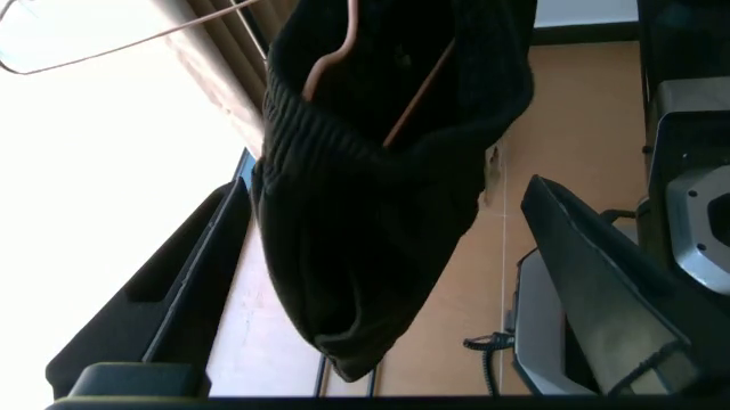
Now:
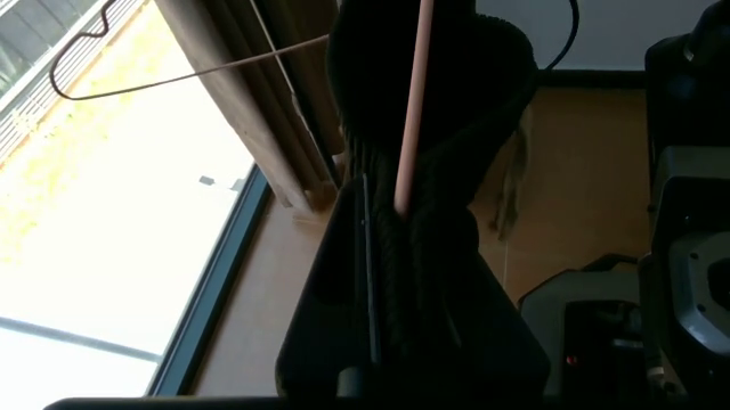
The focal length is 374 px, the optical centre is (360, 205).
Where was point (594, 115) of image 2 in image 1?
[589, 69]
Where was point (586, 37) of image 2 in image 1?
out of view
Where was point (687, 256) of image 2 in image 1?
[685, 195]
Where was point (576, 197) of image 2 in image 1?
[573, 155]
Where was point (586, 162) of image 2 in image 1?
[582, 118]
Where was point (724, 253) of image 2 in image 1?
[725, 188]
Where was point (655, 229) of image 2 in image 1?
[651, 171]
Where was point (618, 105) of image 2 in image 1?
[614, 56]
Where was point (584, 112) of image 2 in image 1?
[578, 66]
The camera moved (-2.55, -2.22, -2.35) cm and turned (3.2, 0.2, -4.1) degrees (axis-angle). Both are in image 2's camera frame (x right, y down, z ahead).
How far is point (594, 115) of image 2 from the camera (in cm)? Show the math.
In image 1: (589, 69)
Lens distortion: small
With the camera's turn undone = (589, 69) rotated by (-3.2, -0.2, 4.1) degrees = (592, 109)
Shift in y = 109 - 115 = -6 px, too small to triangulate
Depth by eye ≈ 153.0 cm
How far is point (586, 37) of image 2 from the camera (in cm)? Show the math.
In image 1: out of view, so can't triangulate
Depth by eye ≈ 139.9 cm
